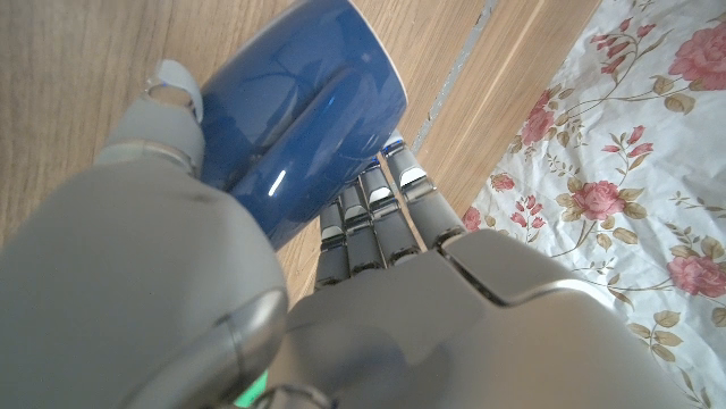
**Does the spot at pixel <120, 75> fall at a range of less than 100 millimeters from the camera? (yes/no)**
No.

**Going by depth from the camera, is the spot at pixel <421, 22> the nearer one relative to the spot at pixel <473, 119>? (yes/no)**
Yes.

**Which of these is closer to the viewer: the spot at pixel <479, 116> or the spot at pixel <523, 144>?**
The spot at pixel <479, 116>.

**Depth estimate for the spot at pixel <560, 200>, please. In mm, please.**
Approximately 415 millimeters.

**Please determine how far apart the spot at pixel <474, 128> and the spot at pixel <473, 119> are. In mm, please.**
Approximately 17 millimeters.

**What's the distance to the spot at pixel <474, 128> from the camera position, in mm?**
Approximately 400 millimeters.

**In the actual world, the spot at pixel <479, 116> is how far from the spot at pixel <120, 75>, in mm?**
Approximately 411 millimeters.

